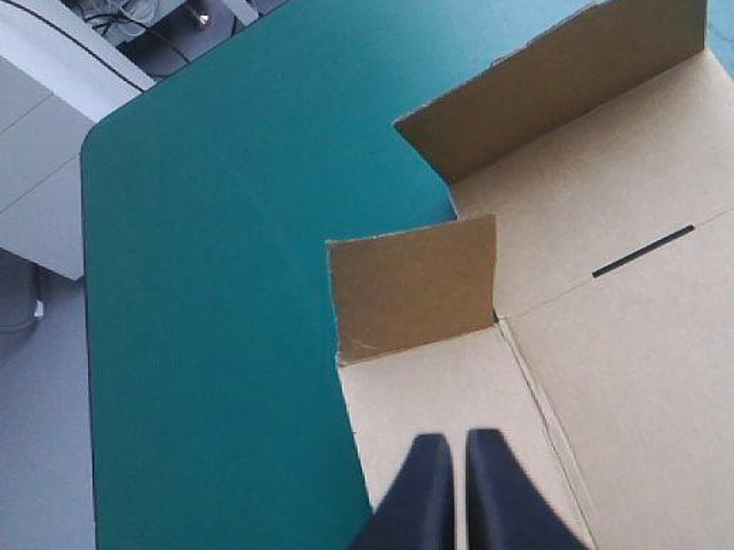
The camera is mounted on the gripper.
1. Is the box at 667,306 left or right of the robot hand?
Going by the photo, right.
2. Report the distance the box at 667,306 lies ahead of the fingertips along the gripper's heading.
Estimated 10.0 in.
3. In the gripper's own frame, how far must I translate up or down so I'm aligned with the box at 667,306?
It's 2.6 in down in the gripper's frame.
